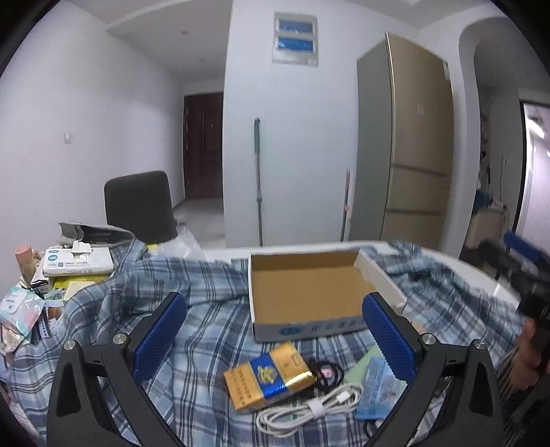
the surface at (280, 111) camera depth ... 1253 millimeters
distance from camera to the surface at (379, 107) ... 973 millimeters
the surface at (112, 354) distance from viewpoint ... 50 millimeters
Euclidean distance the surface at (379, 107) to the surface at (280, 111) ... 644 millimeters
depth order the surface at (148, 190) vs the surface at (431, 195) - farther ... the surface at (431, 195)
depth order the surface at (361, 106) vs the surface at (194, 88) - farther ... the surface at (194, 88)
